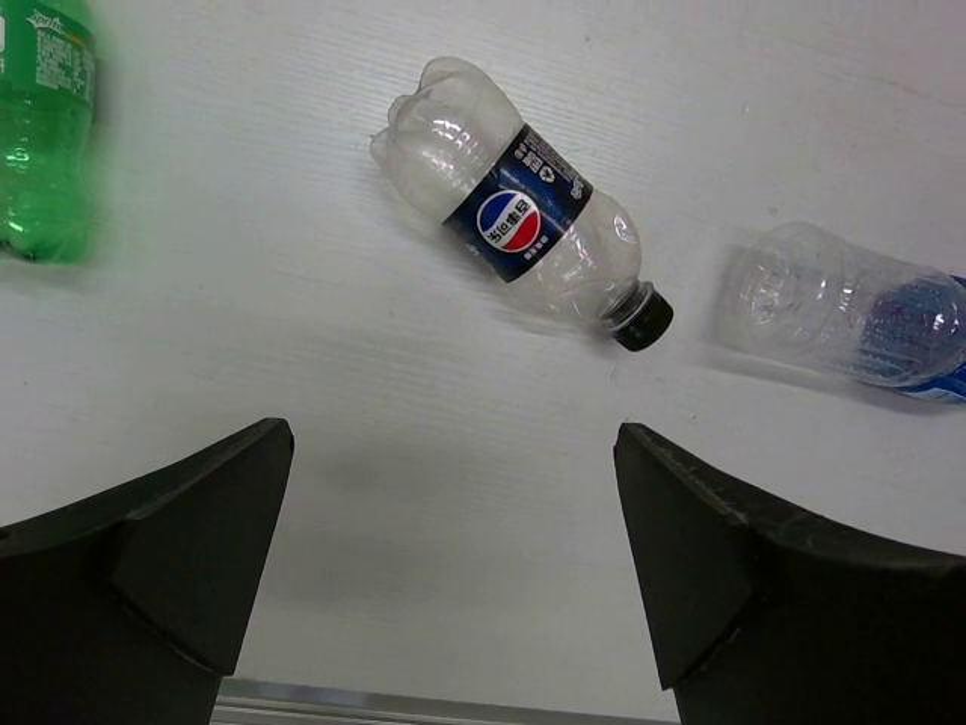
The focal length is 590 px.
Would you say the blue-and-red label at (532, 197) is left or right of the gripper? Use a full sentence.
In the photo, the blue-and-red label at (532, 197) is found to the right of the gripper.
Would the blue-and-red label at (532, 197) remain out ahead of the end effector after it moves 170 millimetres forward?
nope
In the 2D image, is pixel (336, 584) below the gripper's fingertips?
Yep.
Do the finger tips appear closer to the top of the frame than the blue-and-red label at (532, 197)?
Nope.
